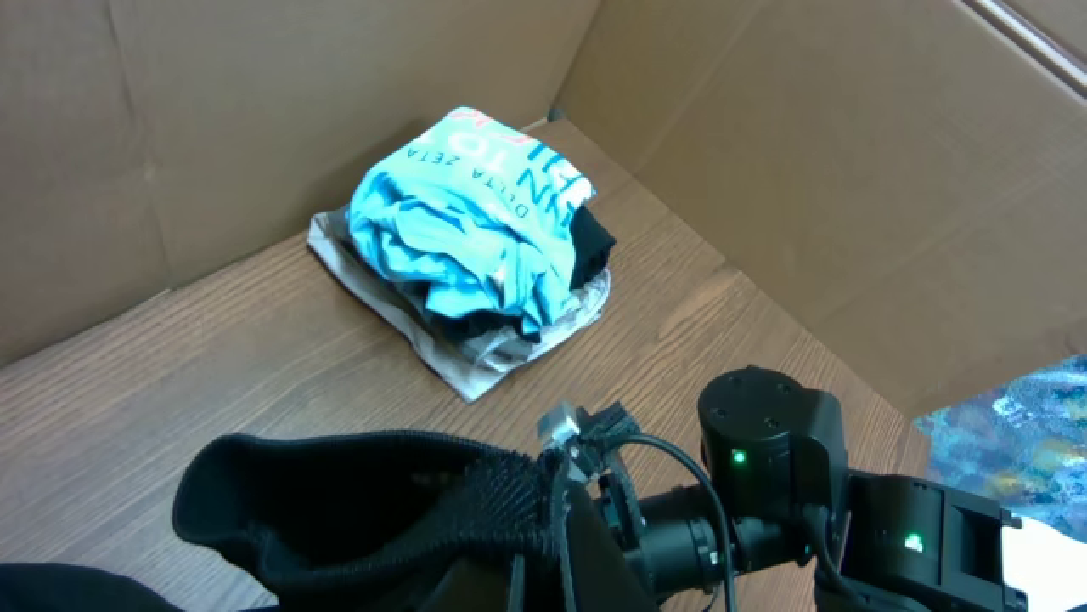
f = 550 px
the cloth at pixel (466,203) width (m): 0.221
